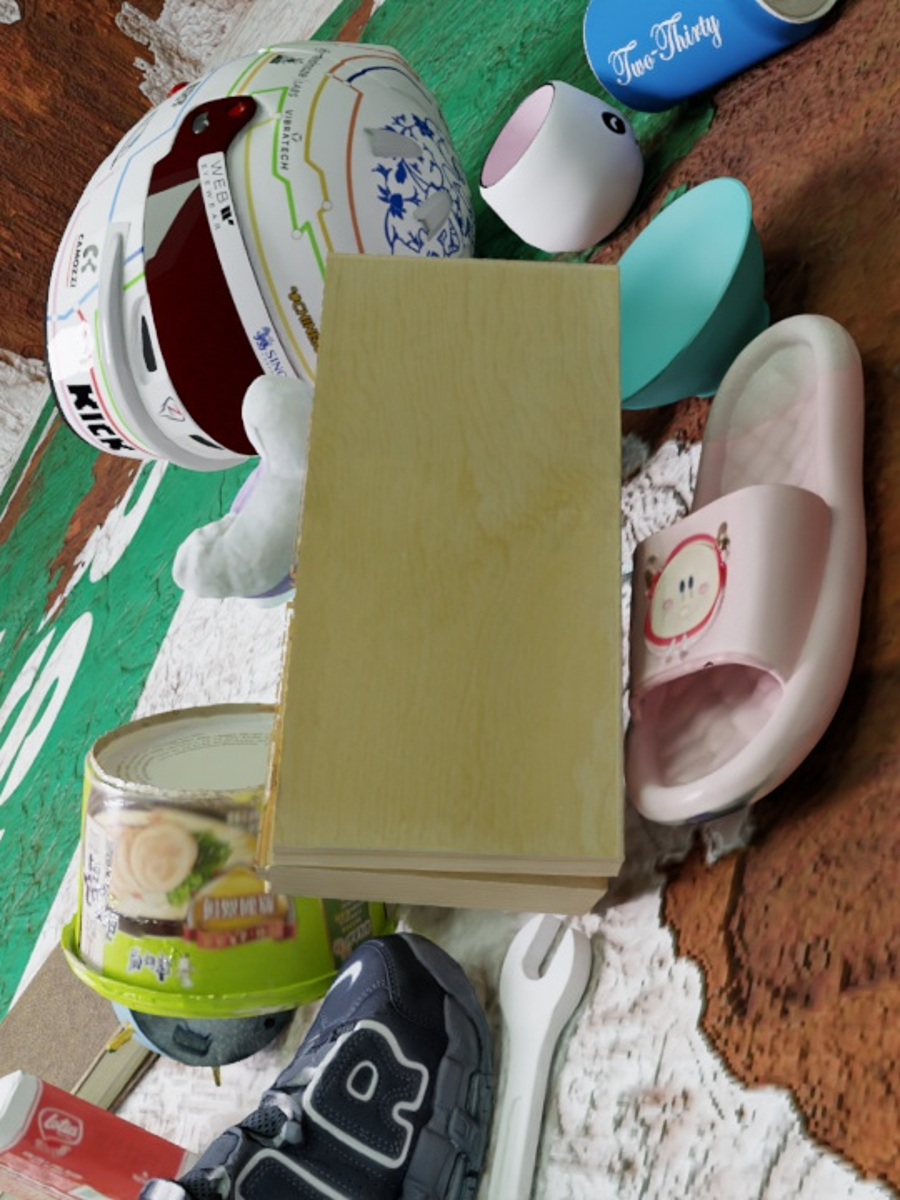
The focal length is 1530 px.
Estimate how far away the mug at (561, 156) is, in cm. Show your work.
Opposite edges: (609, 104), (520, 238)
Real span parallel to the image plane ≈ 9.5 cm
Span in pixels = √((609 − 520)² + (238 − 104)²) = 161 px
Depth = focal length × real span / span in pixels = 1530 × 9.5 / 161 = 90.3 cm
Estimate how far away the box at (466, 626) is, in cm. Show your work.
Opposite edges: (470, 259), (441, 905)
Real span parallel to the image plane ≈ 25.0 cm
Span in pixels = √((470 − 441)² + (905 − 259)²) = 647 px
Depth = focal length × real span / span in pixels = 1530 × 25.0 / 647 = 59.1 cm
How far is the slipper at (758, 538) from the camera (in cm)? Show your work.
Opposite edges: (759, 335), (746, 806)
Real span parallel to the image plane ≈ 17.5 cm
Span in pixels = √((759 − 746)² + (806 − 335)²) = 471 px
Depth = focal length × real span / span in pixels = 1530 × 17.5 / 471 = 56.8 cm
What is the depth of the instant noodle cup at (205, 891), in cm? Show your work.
Opposite edges: (63, 927), (393, 927)
Real span parallel to the image plane ≈ 14.4 cm
Span in pixels = 393 − 63 = 330 px
Depth = focal length × real span / span in pixels = 1530 × 14.4 / 330 = 66.8 cm
